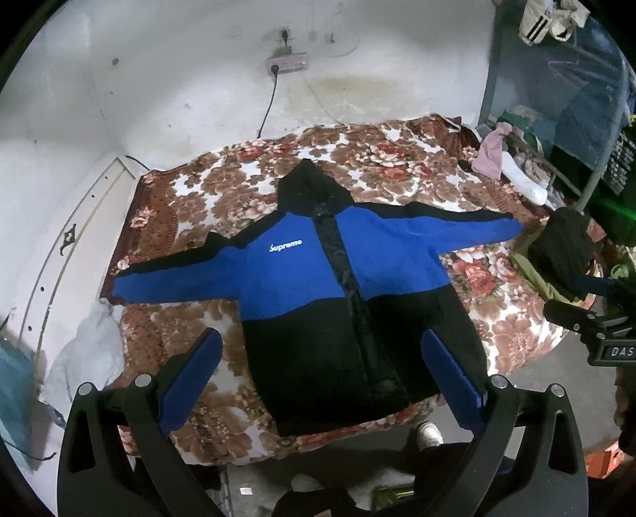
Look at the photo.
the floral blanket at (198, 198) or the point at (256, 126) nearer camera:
floral blanket at (198, 198)
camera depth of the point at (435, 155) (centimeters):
106.1
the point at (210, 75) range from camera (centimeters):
78.6
